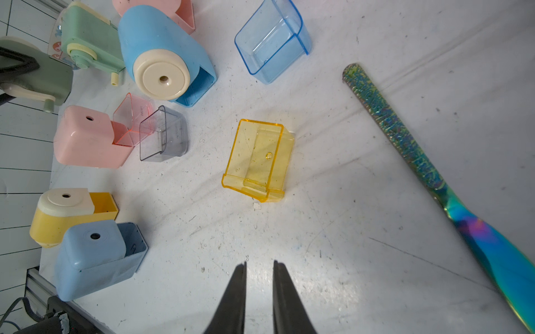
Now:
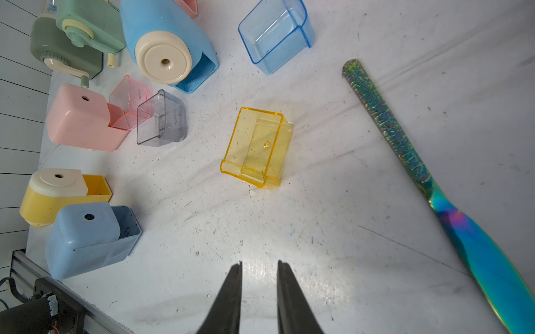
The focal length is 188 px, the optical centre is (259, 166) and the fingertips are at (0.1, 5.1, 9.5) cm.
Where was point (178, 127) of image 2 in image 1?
[180, 142]
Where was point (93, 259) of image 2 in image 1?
[100, 279]
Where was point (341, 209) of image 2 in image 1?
[349, 220]
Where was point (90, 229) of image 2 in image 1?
[95, 249]
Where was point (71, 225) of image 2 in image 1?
[77, 246]
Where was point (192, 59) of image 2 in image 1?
[190, 74]
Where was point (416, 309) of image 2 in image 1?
[439, 328]
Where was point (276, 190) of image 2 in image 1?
[280, 202]
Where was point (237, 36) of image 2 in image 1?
[234, 48]
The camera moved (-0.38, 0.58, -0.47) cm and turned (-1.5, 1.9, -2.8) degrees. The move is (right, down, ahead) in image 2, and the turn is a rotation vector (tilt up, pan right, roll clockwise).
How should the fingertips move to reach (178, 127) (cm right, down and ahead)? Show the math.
Match in image 1: (180, 142)
Lens distortion: small
Corrected for the turn = (180, 142) rotated by (1.5, -1.9, 2.8) degrees = (174, 133)
Disparity in y = 133 - 127 = 6 px, too small to triangulate
Depth ~ 23.2 cm
Right of the camera ~ -10.1 cm
Down from the camera ~ -4.5 cm
Offset = (right, down, depth) - fingertips = (-10.1, -4.5, 23.2) - (0.1, 5.1, 9.5) = (-10.2, -9.6, 13.7) cm
Is that point where the fingertips would close? no
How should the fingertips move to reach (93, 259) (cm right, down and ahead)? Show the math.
Match in image 1: (100, 279)
Lens distortion: small
Corrected for the turn = (100, 279) rotated by (1.5, -1.9, 2.8) degrees = (86, 268)
Disparity in y = 268 - 259 = 9 px, too small to triangulate
Depth ~ 22.2 cm
Right of the camera ~ -19.7 cm
Down from the camera ~ 10.3 cm
Offset = (right, down, depth) - fingertips = (-19.7, 10.3, 22.2) - (0.1, 5.1, 9.5) = (-19.8, 5.2, 12.7) cm
Is that point where the fingertips would close? no
